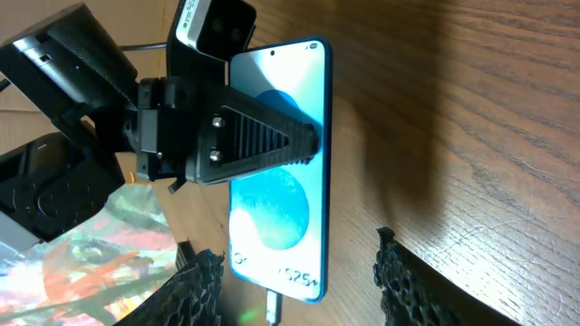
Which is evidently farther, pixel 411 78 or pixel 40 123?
pixel 40 123

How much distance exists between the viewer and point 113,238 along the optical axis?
0.951 meters

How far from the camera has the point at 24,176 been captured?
0.662 feet

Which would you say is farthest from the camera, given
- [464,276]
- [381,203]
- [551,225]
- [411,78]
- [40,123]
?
[40,123]

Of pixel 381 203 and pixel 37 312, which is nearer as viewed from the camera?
pixel 381 203

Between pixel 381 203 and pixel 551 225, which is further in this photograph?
pixel 381 203

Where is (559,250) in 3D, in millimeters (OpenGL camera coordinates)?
(140, -46, -150)

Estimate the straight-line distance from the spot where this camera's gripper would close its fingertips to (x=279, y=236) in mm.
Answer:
93

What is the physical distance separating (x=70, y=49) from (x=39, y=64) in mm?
23

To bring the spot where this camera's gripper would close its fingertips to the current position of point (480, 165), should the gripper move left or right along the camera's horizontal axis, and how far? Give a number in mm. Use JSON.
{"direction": "right", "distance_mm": 118}

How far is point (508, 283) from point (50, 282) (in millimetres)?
1176

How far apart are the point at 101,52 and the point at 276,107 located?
13.2 centimetres

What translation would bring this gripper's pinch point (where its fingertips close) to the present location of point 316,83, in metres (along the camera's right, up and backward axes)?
(0.017, 0.078, -0.069)

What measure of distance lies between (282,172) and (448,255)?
0.124 metres

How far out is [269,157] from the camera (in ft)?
0.567

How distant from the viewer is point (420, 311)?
6.7cm

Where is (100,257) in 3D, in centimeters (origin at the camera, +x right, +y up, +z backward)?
(-61.5, -31.6, -95.9)

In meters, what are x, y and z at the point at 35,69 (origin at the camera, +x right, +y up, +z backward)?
(-0.168, 0.062, -0.194)

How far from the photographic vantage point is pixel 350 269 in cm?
26.2

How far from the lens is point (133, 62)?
0.714 meters

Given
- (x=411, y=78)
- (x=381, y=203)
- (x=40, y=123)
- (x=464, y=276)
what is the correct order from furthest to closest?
1. (x=40, y=123)
2. (x=381, y=203)
3. (x=411, y=78)
4. (x=464, y=276)

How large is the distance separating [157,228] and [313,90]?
101.5 cm

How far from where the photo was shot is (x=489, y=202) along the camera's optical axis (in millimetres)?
174

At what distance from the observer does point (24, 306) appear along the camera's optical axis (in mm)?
898

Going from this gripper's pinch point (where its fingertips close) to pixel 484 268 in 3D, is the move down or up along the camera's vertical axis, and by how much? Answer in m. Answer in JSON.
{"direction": "down", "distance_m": 0.030}

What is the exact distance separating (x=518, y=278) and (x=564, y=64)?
11.6 centimetres

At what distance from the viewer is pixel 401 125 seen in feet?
0.717
